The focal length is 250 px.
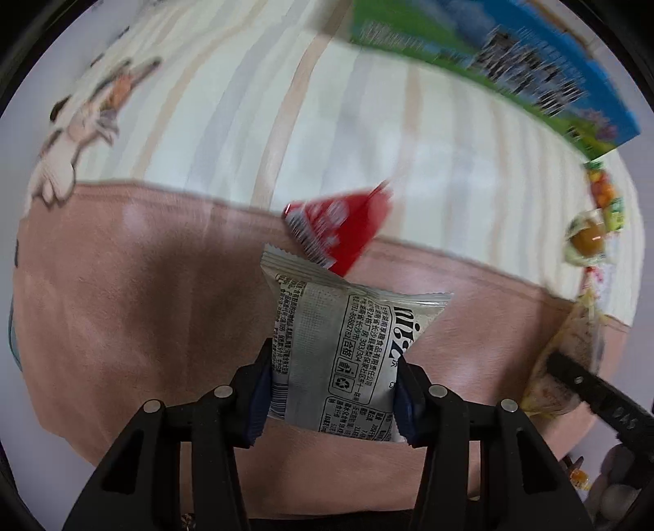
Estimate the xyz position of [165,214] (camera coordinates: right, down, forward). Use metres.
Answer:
(-0.106, -0.039, 0.132)

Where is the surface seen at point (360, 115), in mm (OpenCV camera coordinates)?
(20, -104, 137)

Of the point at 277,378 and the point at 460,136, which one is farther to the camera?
the point at 460,136

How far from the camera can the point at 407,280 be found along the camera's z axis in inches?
5.59

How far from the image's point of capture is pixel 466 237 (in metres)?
0.142

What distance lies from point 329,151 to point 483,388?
0.642 feet

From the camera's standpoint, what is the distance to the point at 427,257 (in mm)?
142

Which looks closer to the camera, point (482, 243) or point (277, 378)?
point (277, 378)

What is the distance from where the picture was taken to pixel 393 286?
142mm

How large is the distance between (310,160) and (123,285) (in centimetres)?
15.0

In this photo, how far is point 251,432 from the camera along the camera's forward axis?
6.3cm

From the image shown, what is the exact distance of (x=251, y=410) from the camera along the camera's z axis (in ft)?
0.223

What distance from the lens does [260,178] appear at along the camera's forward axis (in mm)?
136

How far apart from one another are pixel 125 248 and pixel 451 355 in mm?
233

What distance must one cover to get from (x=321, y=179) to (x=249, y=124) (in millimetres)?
62

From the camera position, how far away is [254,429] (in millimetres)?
67
